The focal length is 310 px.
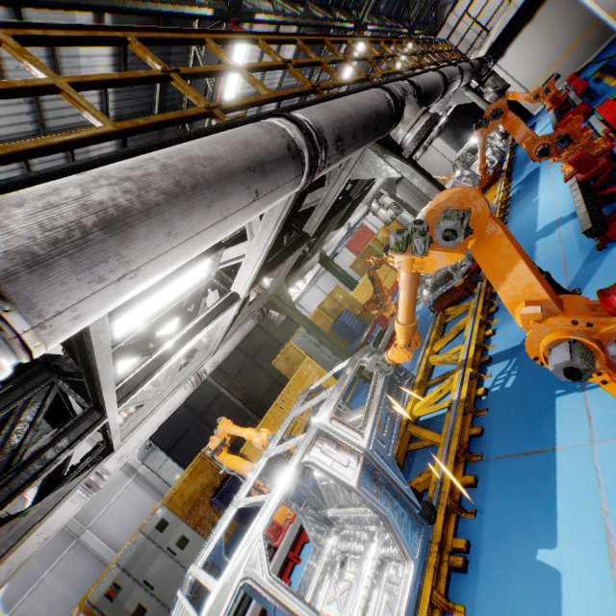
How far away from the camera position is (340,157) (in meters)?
2.53

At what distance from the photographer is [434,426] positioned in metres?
4.65

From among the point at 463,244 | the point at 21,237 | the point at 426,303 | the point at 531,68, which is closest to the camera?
the point at 21,237

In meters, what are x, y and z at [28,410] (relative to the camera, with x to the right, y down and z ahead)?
(-2.43, 0.89, 2.68)

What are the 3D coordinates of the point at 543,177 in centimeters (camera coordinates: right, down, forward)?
(639, -354, 837)

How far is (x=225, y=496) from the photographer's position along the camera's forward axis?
821cm

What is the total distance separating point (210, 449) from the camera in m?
5.64

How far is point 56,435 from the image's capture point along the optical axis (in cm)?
264

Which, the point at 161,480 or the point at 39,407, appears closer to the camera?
the point at 39,407

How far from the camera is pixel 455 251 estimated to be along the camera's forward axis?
205 cm

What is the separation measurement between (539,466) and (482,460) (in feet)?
2.18

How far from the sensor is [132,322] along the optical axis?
3.05 meters

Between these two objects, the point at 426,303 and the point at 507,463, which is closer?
the point at 507,463

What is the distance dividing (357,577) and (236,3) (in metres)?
10.2

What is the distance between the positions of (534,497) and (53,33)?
549 centimetres

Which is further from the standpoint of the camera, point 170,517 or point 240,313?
point 170,517

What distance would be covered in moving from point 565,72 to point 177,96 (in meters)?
17.9

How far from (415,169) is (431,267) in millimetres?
2452

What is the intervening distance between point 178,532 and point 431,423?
7323mm

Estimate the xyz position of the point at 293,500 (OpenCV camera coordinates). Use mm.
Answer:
(-195, 2523, 4027)

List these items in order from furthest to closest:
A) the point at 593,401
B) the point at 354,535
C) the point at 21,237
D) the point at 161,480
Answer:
the point at 161,480
the point at 354,535
the point at 593,401
the point at 21,237

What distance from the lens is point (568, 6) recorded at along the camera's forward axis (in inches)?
534

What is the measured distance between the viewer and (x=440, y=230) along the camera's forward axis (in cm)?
203
